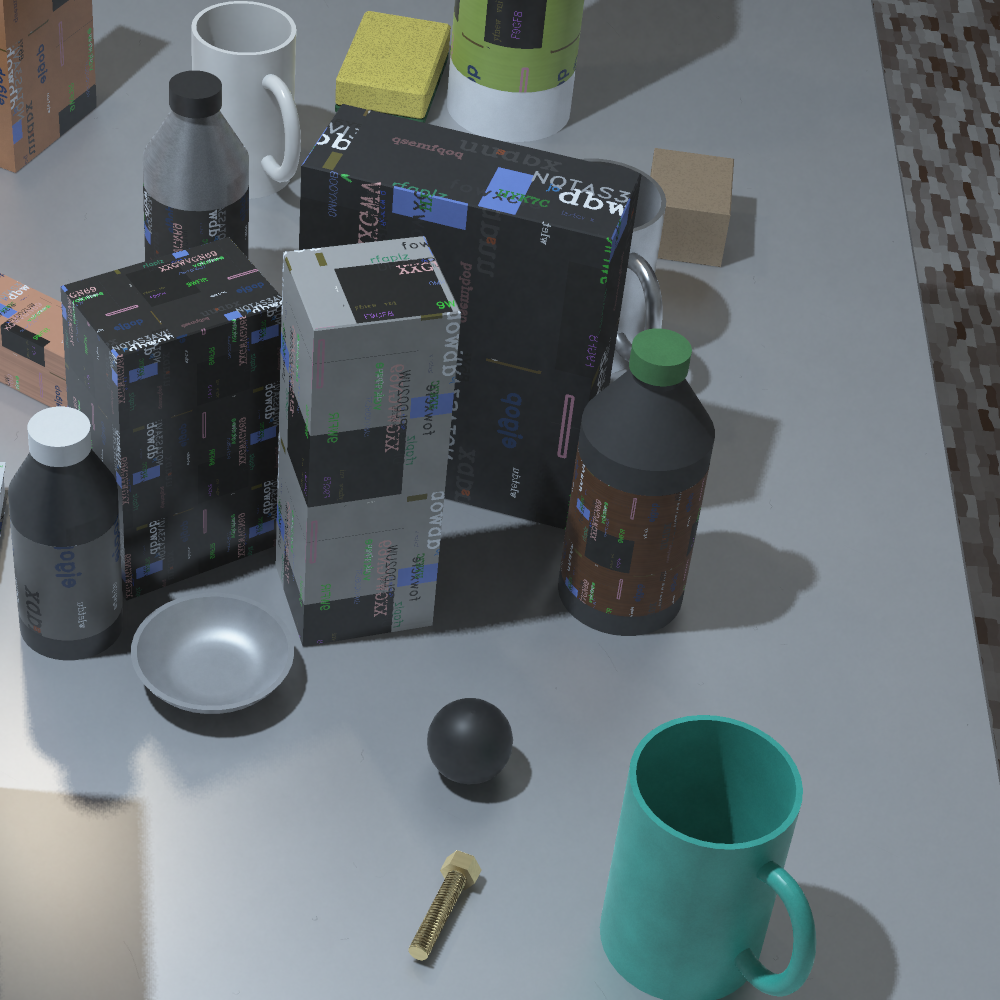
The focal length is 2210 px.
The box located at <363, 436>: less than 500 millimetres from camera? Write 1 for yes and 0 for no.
0
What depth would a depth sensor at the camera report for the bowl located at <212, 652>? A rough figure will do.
Somewhere near 1153 millimetres.
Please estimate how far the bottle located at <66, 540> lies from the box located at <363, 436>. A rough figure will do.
Approximately 156 millimetres.
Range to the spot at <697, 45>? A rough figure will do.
Depth: 1657 millimetres.
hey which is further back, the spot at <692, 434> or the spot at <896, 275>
The spot at <896, 275> is more distant.
